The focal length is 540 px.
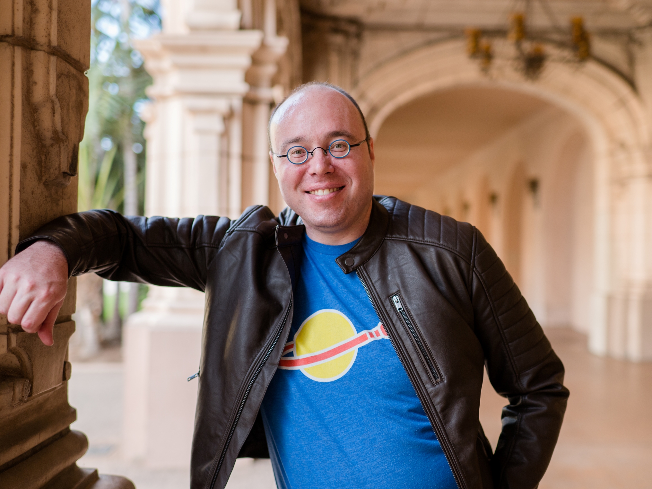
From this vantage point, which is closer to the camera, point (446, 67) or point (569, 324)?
point (446, 67)

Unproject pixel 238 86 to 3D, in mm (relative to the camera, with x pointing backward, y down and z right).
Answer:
(-3117, -903, -499)

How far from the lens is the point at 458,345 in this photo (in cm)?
116

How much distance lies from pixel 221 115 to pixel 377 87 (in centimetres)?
429

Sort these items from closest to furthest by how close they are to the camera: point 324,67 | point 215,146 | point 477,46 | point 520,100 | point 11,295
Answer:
point 11,295
point 215,146
point 477,46
point 324,67
point 520,100

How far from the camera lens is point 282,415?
4.07 ft

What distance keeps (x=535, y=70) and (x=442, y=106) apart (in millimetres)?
4193

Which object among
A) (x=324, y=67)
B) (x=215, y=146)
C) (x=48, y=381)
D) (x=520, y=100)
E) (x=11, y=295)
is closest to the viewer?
(x=11, y=295)

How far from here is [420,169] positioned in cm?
1675

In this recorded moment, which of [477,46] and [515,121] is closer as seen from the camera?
[477,46]

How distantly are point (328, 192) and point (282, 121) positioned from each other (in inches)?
7.8

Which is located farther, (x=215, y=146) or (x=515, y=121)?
(x=515, y=121)

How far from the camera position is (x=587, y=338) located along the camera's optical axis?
28.1 ft

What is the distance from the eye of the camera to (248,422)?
119cm

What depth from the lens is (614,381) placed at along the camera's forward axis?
554 cm

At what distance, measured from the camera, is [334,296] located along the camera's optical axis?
1233mm

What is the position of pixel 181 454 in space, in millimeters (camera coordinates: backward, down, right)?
(-3062, 1178, -810)

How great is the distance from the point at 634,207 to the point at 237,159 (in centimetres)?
589

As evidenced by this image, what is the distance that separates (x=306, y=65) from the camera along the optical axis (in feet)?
22.7

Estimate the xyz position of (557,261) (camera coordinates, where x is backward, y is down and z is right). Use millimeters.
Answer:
(-10009, 316, 4300)

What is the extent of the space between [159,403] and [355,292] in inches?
86.8

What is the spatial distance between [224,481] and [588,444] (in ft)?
10.7

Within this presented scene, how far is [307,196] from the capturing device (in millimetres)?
1218
